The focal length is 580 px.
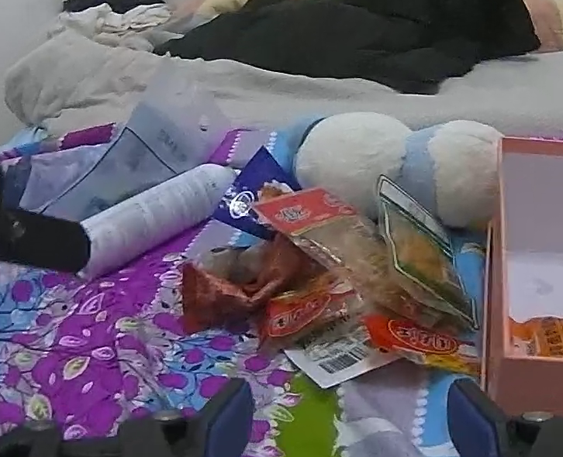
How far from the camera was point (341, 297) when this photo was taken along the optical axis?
438 mm

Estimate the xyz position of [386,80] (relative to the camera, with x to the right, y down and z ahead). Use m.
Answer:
(0.158, -0.229, 0.860)

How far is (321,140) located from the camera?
0.60 meters

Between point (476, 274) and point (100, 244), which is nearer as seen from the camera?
point (476, 274)

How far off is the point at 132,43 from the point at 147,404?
950 mm

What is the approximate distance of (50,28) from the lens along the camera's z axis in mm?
1836

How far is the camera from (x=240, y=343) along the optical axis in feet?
1.53

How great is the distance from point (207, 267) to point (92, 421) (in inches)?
7.05

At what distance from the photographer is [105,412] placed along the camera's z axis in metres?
0.38

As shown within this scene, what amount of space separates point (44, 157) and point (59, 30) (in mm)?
1363

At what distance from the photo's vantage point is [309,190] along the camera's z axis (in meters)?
0.54

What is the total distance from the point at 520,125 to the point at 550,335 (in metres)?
0.39

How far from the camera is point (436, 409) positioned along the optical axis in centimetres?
36.7

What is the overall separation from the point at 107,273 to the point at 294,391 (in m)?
0.26

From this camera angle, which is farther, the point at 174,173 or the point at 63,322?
the point at 174,173

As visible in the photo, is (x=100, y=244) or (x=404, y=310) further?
(x=100, y=244)

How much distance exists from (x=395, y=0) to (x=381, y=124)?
518 millimetres

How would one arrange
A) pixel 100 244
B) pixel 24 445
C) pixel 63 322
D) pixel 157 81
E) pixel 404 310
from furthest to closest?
pixel 157 81 → pixel 100 244 → pixel 63 322 → pixel 404 310 → pixel 24 445

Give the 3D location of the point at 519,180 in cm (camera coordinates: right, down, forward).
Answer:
(21.7, -4.6, 49.5)

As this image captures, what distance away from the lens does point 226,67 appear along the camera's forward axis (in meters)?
0.88

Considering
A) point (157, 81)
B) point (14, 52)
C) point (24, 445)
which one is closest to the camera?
point (24, 445)

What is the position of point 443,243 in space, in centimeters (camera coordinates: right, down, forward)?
(15.0, 1.3, 52.3)

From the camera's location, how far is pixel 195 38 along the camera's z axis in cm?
97.6
